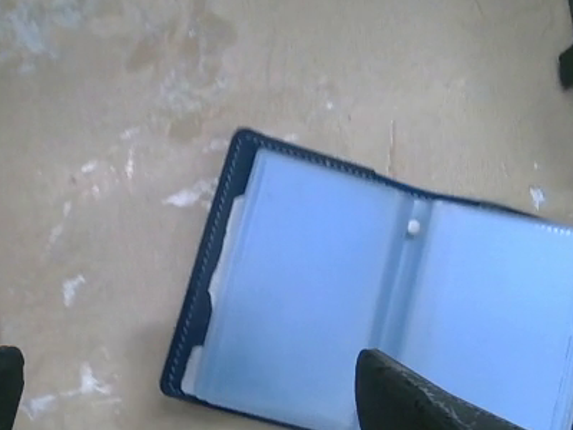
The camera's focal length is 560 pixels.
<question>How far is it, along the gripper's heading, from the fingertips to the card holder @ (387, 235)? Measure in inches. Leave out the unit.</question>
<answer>3</answer>
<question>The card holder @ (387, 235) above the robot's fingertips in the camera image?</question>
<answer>yes</answer>
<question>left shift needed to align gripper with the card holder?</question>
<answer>no</answer>
